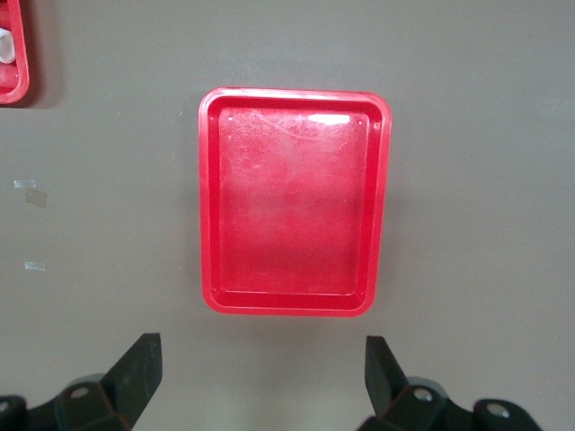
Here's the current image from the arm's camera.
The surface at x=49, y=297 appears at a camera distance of 0.561 meters.
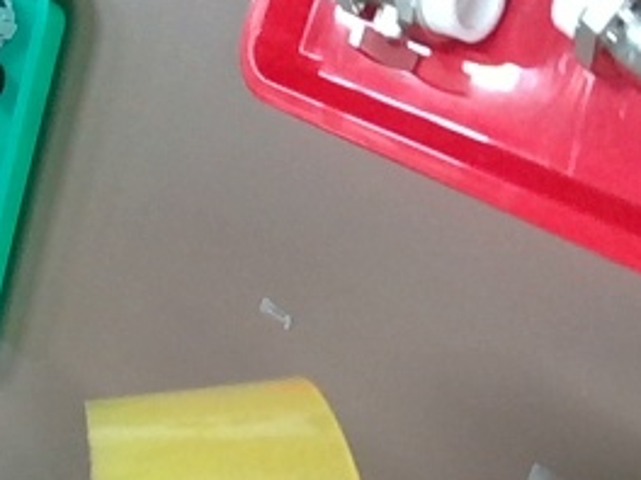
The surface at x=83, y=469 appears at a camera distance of 0.707 meters.
